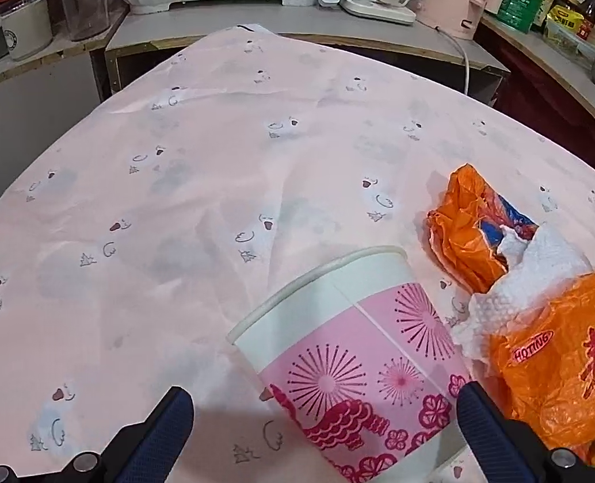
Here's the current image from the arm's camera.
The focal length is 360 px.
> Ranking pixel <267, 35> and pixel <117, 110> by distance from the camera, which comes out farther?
pixel <267, 35>
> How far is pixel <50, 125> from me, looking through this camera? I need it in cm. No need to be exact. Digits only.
48
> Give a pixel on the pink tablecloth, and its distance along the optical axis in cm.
<205, 172>, 23 cm
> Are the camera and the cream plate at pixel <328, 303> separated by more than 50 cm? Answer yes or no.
not in frame
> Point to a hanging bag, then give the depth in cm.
no hanging bag in this image
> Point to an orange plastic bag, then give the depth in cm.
<592, 356>, 12 cm
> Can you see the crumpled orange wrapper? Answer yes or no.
yes
